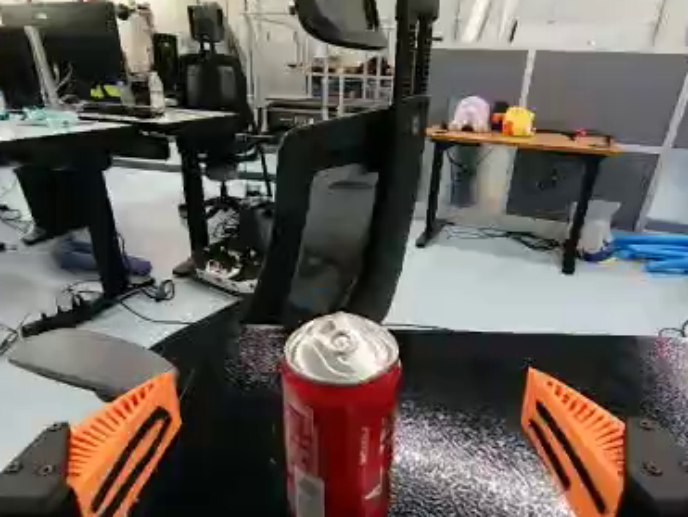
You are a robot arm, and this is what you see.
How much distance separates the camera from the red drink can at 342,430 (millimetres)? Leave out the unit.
186
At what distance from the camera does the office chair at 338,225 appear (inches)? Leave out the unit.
20.8
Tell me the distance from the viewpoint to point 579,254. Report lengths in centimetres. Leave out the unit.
285.5
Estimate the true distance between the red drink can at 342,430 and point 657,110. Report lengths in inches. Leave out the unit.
121.8
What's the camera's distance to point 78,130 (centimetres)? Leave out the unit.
155.1
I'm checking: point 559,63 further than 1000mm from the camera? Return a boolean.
True
